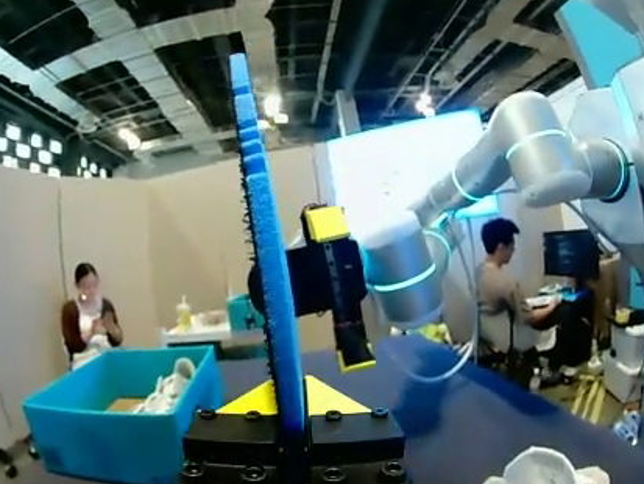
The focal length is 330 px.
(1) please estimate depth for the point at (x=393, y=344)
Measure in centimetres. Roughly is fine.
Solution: It's about 106 cm away.
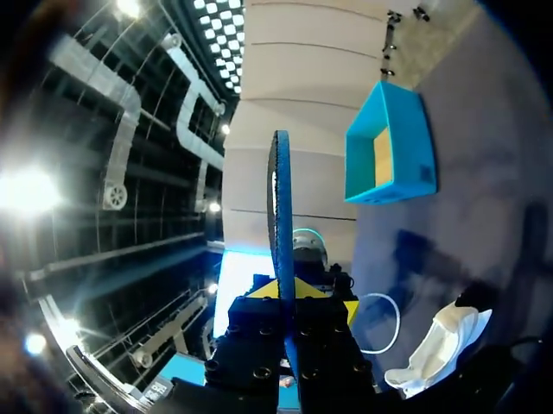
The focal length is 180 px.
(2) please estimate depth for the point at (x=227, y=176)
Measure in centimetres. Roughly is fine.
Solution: It's about 187 cm away.
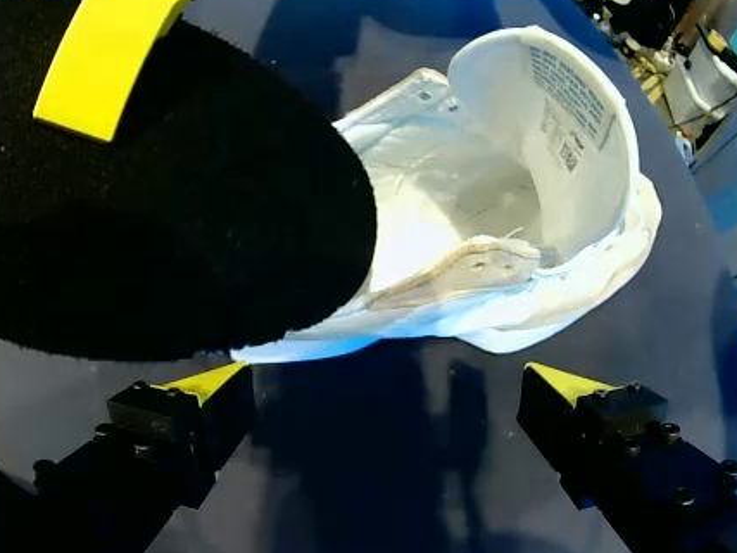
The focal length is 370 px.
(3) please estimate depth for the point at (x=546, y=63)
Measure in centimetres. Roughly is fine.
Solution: It's about 8 cm away.
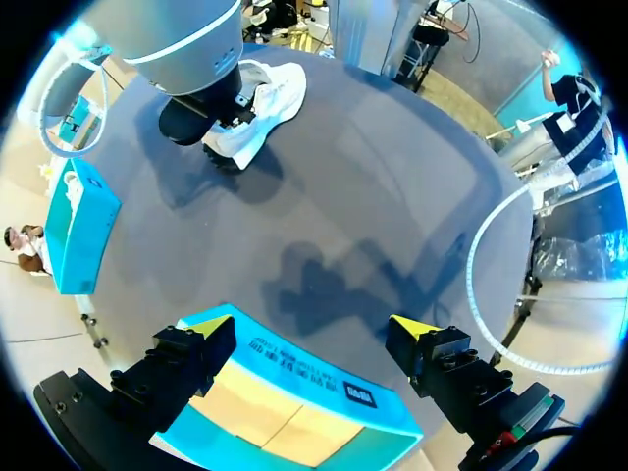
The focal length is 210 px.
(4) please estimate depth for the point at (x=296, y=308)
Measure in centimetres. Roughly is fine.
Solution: It's about 33 cm away.
